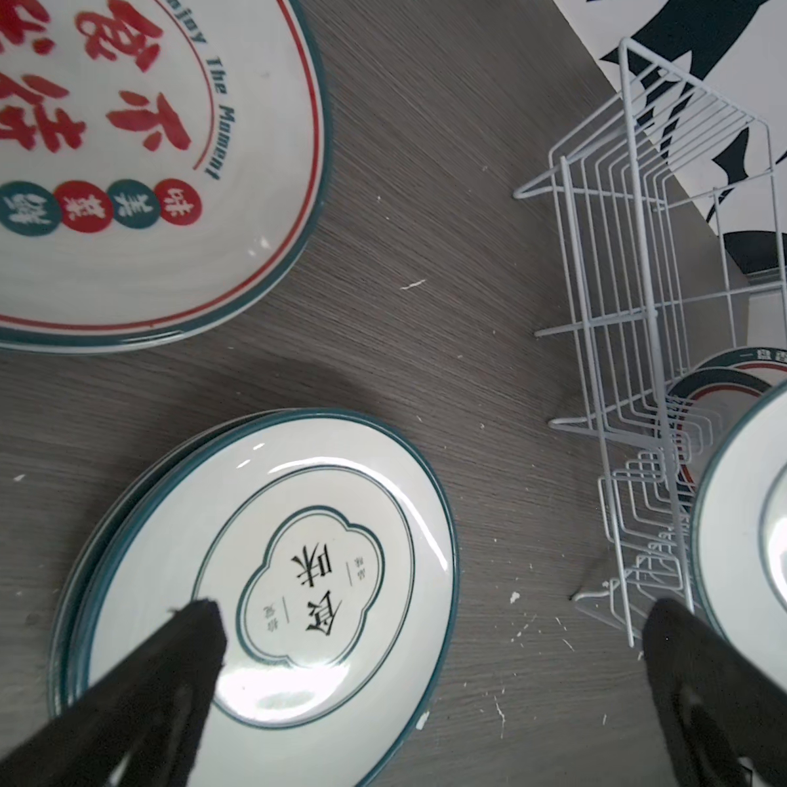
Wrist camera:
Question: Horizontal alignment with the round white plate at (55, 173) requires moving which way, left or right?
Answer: Left

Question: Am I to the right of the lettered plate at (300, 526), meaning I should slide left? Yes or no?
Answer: Yes

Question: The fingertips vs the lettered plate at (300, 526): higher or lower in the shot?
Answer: Lower

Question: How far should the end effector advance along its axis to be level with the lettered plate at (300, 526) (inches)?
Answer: 3.7 inches

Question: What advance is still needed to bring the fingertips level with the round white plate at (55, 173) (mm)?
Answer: 111 millimetres

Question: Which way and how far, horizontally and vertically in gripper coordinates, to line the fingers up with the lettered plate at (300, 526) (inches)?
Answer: 2.3 inches left; 2.5 inches down

